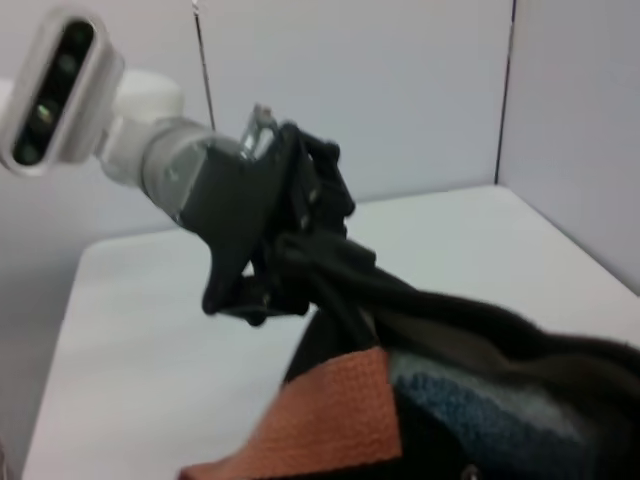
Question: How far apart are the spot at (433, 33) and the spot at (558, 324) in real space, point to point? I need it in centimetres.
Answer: 39.6 centimetres

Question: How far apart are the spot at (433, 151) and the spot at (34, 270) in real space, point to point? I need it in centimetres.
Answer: 56.0 centimetres

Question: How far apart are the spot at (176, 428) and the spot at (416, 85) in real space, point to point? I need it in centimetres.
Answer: 52.5 centimetres

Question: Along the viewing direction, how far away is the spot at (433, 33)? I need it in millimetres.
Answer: 767 millimetres

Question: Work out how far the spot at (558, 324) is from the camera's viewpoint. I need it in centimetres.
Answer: 59.0 centimetres

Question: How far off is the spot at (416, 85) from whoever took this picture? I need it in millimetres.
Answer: 797 millimetres

